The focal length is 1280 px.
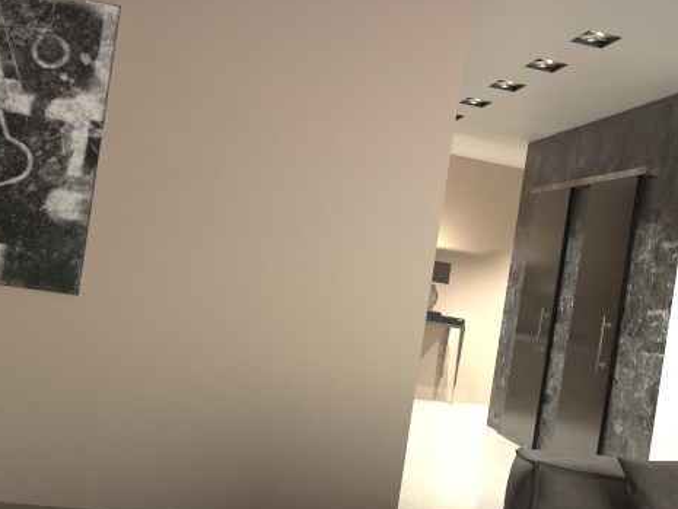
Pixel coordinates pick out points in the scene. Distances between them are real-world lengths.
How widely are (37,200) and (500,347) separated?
623 cm

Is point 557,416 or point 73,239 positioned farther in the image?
point 557,416

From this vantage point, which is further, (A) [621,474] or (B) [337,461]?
(B) [337,461]

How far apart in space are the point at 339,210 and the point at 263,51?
0.72m

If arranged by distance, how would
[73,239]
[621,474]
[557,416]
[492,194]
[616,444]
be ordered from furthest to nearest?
[492,194] > [557,416] > [616,444] > [73,239] > [621,474]

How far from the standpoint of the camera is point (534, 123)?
9.98 m

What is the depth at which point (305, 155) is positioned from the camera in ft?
18.4

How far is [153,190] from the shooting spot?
18.2ft

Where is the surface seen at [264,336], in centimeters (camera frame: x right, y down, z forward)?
(-30, 35, 559)

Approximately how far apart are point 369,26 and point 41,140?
1385 mm

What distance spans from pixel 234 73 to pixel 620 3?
1725 millimetres

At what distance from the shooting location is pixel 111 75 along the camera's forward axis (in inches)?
218

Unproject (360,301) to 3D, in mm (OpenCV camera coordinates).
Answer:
(95, 200, 5625)

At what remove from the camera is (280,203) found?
18.4 ft

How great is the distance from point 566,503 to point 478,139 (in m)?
8.48

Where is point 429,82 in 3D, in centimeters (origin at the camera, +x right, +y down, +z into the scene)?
(39, -74, 566)

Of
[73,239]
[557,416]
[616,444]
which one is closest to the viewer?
[73,239]

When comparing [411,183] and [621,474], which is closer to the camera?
[621,474]

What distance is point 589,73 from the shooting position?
24.7 ft

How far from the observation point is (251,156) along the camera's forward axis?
558 cm

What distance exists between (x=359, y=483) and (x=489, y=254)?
7896mm

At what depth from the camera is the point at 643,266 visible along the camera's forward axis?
7728 mm

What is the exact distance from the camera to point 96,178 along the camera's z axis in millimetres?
5522
